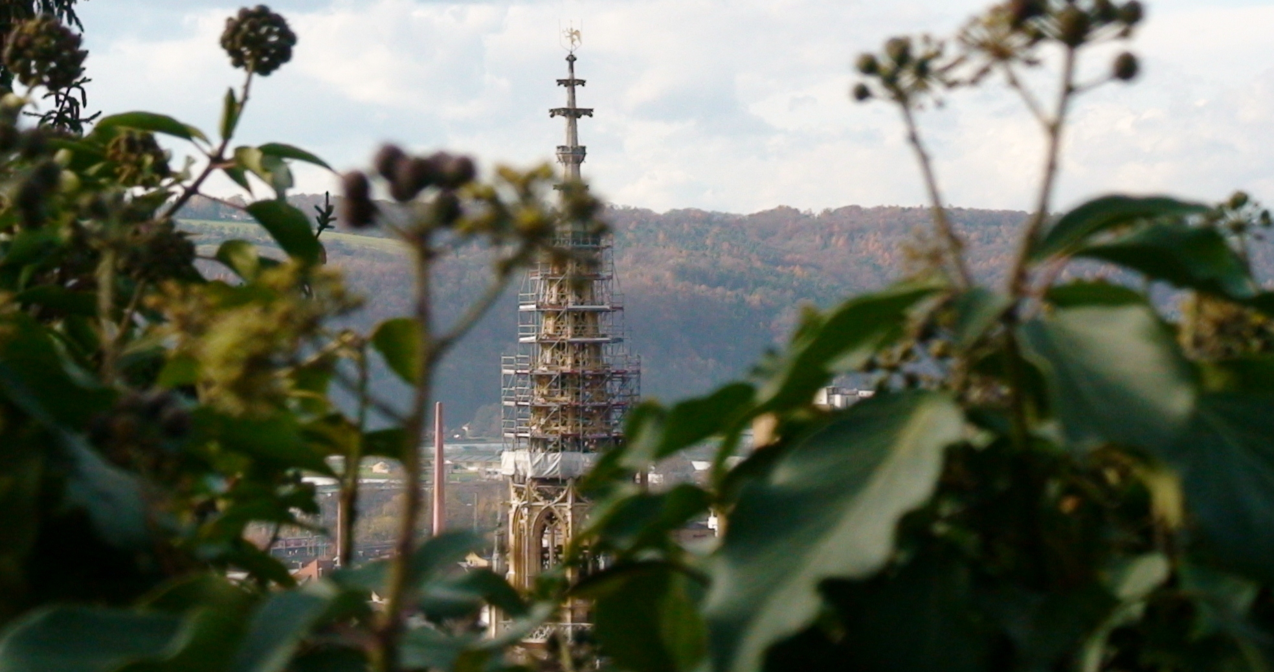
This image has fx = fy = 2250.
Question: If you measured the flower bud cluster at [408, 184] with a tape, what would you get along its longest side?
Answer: 3.2 centimeters, roughly.

